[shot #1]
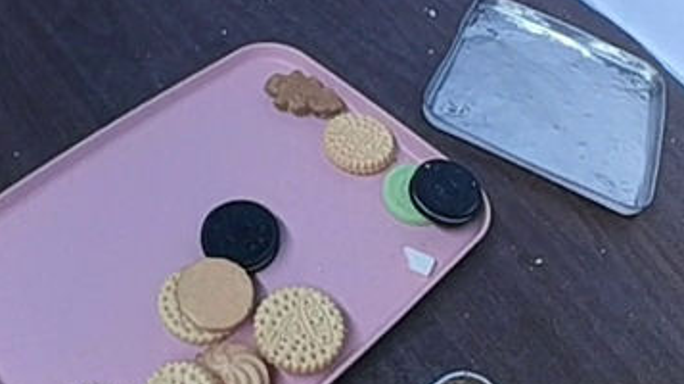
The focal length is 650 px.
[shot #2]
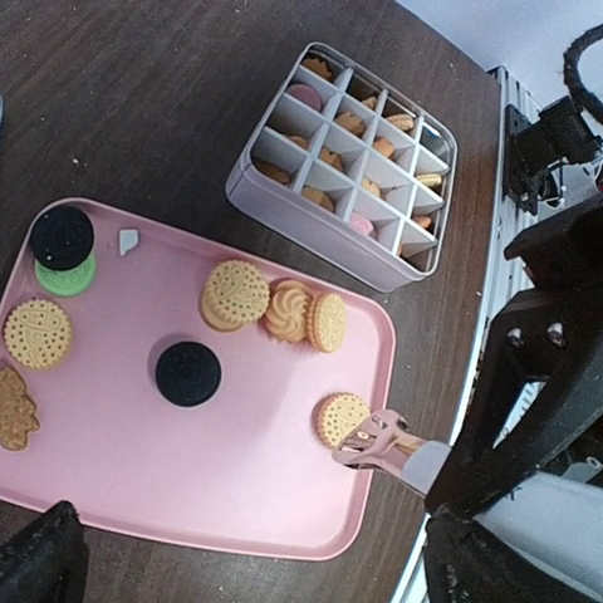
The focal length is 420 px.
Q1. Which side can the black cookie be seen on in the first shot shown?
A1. left

